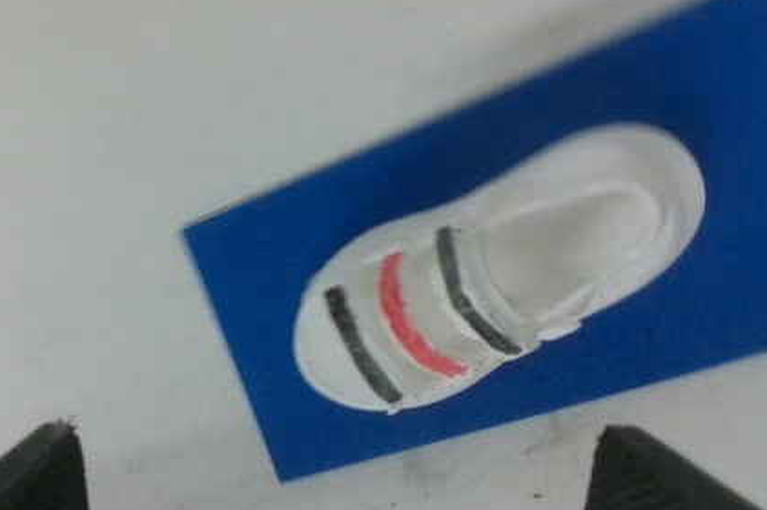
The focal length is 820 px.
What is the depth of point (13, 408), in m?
0.35
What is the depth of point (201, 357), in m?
0.32
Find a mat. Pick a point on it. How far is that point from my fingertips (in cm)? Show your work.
Where the fingertips would meet: at (332, 494), depth ≈ 11.9 cm
Mat: at (724, 168), depth ≈ 25.2 cm
Forward = object depth - fingertip depth = 25.2 - 11.9 = 13.3 cm
Right of the fingertips ≈ 12.6 cm
Down from the fingertips ≈ -6.4 cm
Straight-line distance = √(forward² + right² + down²) = √(13.3² + 12.6² + (-6.4)²) = 19.4 cm
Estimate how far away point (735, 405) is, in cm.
26.1
